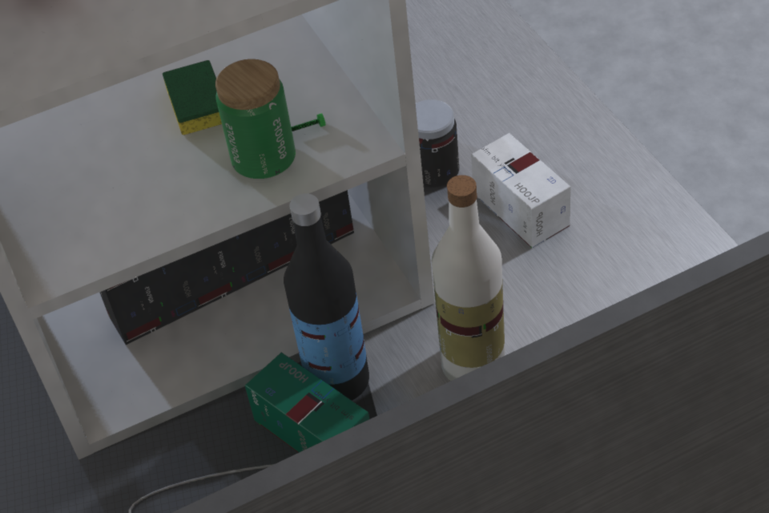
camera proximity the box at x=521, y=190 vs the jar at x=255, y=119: the jar
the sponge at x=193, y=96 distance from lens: 1.54m
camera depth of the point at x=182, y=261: 1.62m
